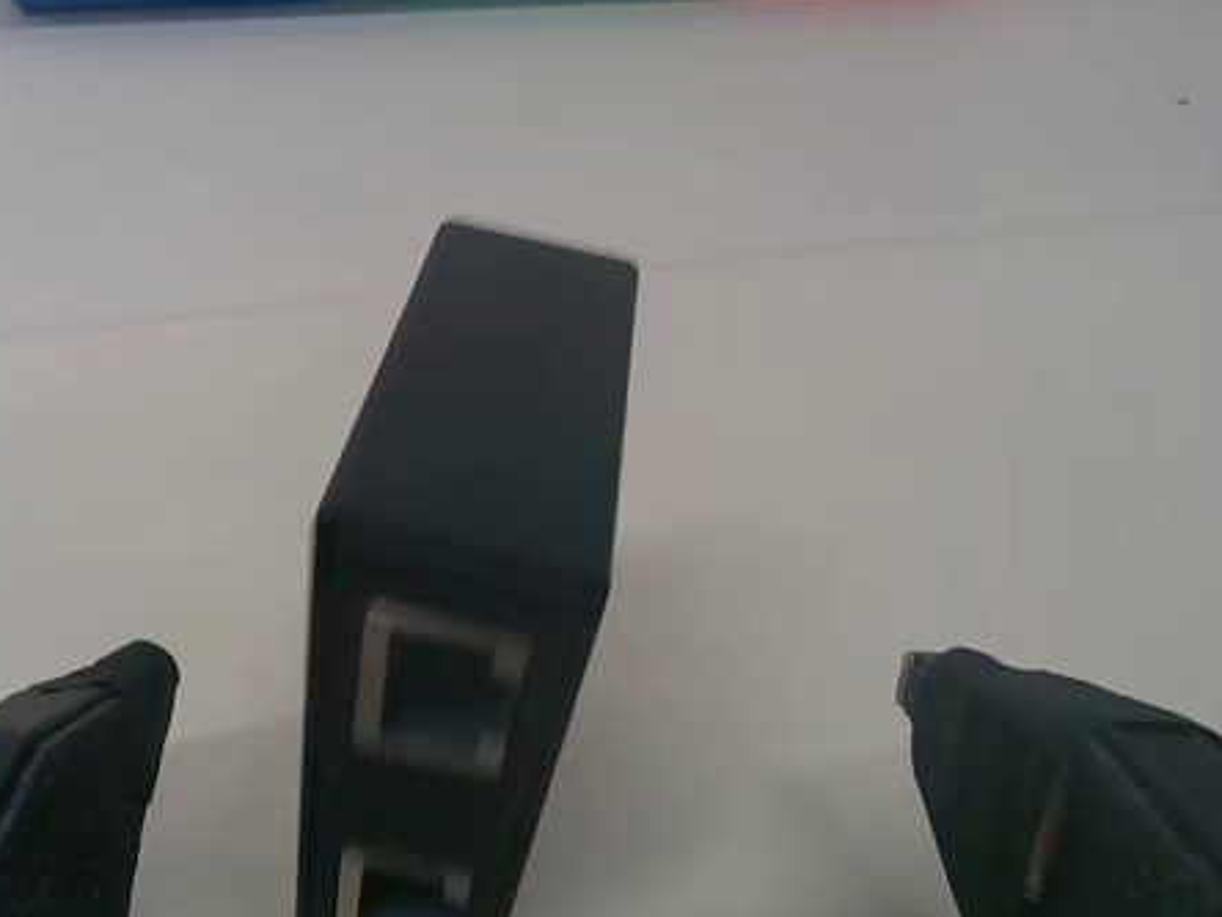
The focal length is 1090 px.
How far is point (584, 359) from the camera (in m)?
0.10
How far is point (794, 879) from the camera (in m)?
0.11
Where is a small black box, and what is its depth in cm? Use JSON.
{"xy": [474, 604], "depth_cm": 7.6}
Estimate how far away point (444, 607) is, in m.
0.08
